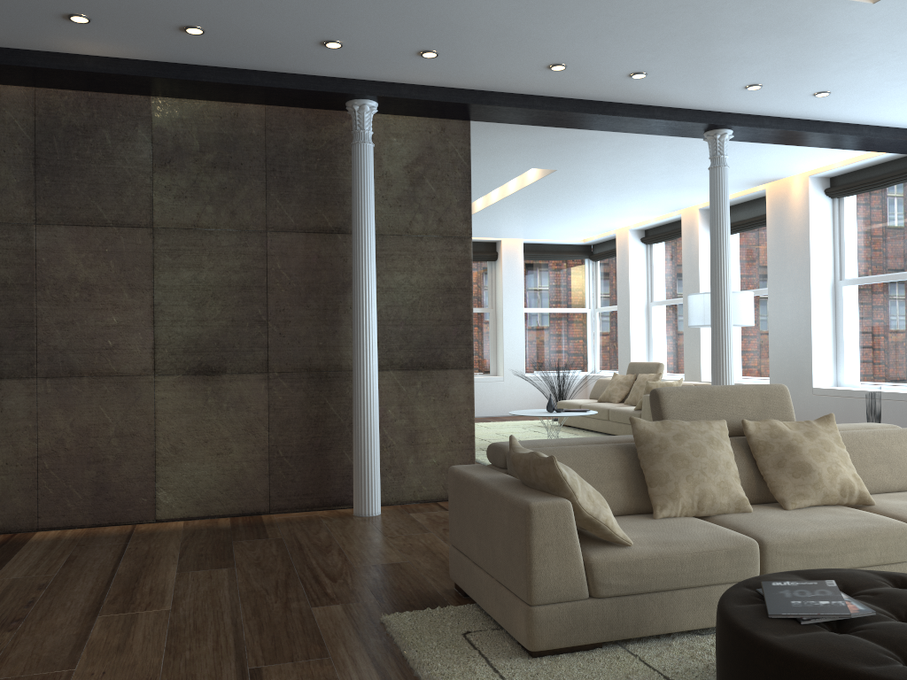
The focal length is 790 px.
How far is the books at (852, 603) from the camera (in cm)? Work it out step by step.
Edges: (757, 590), (875, 614)
Physical size ≈ 36.4 cm
Size in the image = sqrt((875 - 757)^2 + (614 - 590)^2) = 120 px
Depth = focal length * physical size / size in the image = 790 * 36.4 / 120 = 239.6 cm
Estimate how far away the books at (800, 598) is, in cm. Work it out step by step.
Edges: (764, 598), (844, 599)
Physical size ≈ 24.0 cm
Size in the image = sqrt((844 - 764)^2 + (599 - 598)^2) = 80 px
Depth = focal length * physical size / size in the image = 790 * 24.0 / 80 = 237.0 cm
